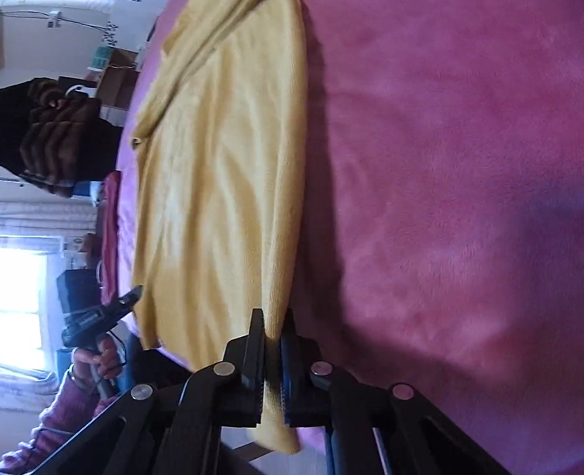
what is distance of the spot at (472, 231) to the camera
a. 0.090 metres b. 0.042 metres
a
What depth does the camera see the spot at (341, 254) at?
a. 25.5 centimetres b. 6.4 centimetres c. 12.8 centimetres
c
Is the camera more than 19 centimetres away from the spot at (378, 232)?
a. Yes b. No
b
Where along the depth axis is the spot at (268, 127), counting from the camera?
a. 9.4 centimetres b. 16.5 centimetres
b
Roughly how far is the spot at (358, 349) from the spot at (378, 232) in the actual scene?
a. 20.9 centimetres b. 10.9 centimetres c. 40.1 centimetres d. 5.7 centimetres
d
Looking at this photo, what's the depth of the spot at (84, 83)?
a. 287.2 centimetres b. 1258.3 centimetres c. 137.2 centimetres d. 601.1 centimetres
c
